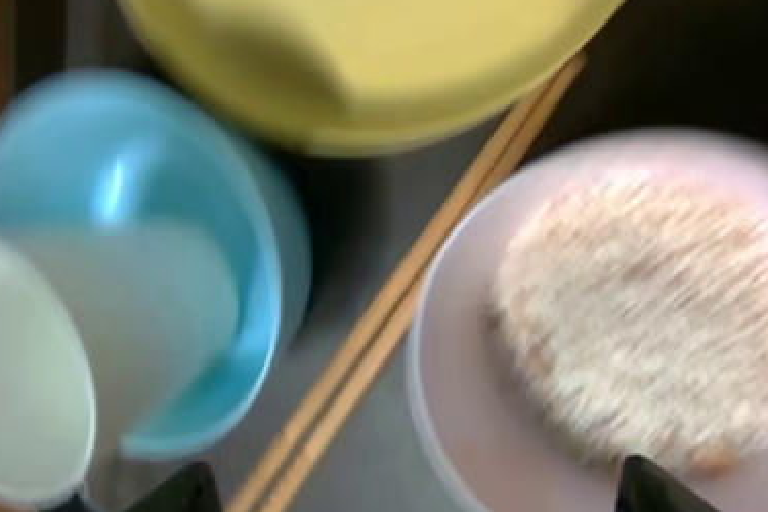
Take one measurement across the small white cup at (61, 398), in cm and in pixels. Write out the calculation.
Physical size ≈ 7.3 cm
Edge pixels: (61, 232), (61, 500)
Apparent size = 500 - 232 = 268 px
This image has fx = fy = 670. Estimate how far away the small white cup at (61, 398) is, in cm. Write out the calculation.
Depth = focal length * physical size / apparent size = 670 * 7.3 / 268 = 18.2 cm
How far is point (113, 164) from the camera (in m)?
0.241
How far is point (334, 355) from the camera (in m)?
0.243
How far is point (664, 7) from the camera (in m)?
0.185
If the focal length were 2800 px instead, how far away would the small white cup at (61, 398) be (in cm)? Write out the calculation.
Depth = focal length * physical size / apparent size = 2800 * 7.3 / 268 = 76.3 cm
